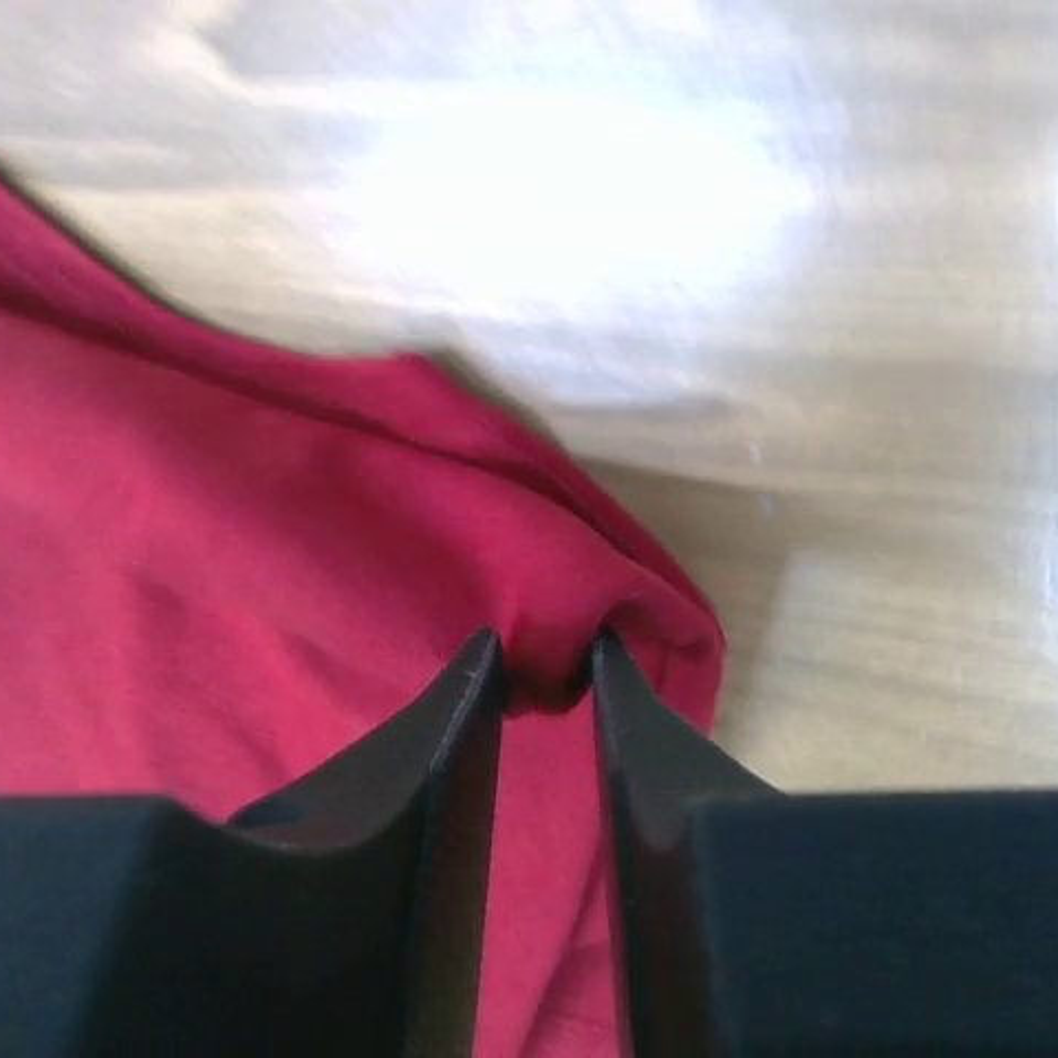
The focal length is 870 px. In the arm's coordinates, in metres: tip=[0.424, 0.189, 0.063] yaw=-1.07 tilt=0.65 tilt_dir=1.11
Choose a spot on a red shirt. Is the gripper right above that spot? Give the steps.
Red shirt: pixel (157, 488)
Where the gripper would land: (558, 633)
Error right in the image ≈ -0.103 m
Error up in the image ≈ 0.013 m
Image right, in the arm's axes = (cos(yaw), sin(yaw)) = (cos(-1.07), sin(-1.07)) = (0.480, -0.877)
Image up, in the arm's axes = (-sin(yaw), cos(yaw)) = (0.877, 0.480)
Move = error right * image right + error up * image up = -0.103 * (0.480, -0.877) + 0.013 * (0.877, 0.480) = (-0.038, 0.097) m
New position = tip + move = (0.424, 0.189) + (-0.038, 0.097) = (0.386, 0.286) m
Distance to move = sqrt((-0.038)^2 + 0.097^2) = 0.104 m
Lined up (within 0.02 m)? 0.104 >= 0.02, so no
